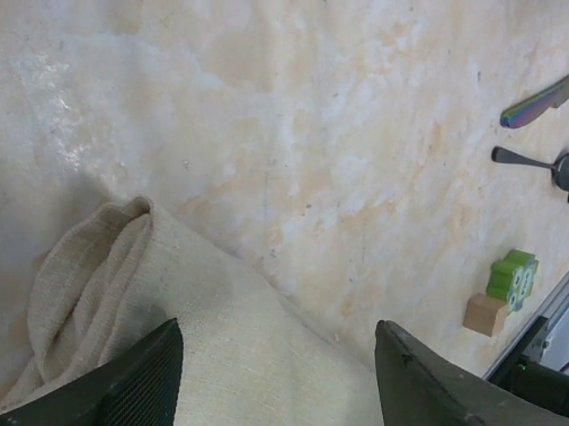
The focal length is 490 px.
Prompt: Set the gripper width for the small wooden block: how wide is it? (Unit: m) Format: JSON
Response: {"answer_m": 0.031}

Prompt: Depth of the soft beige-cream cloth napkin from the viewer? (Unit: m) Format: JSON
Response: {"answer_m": 0.220}

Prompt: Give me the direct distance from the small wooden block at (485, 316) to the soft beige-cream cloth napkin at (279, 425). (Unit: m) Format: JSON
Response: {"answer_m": 0.246}

